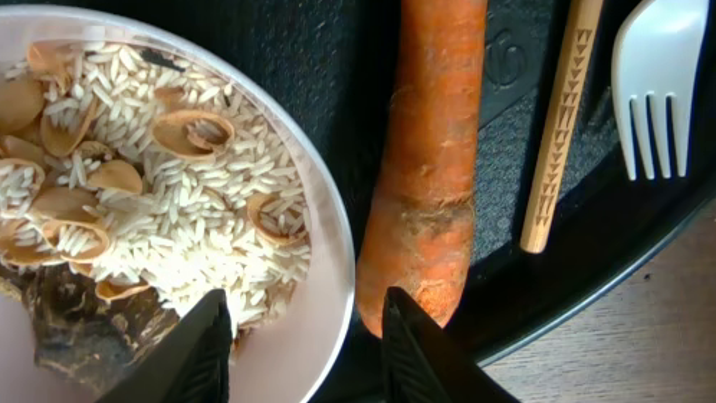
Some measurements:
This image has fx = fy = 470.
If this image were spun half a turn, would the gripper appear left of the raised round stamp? No
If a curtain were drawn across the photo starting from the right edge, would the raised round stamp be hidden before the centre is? Yes
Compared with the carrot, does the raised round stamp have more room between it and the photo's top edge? No
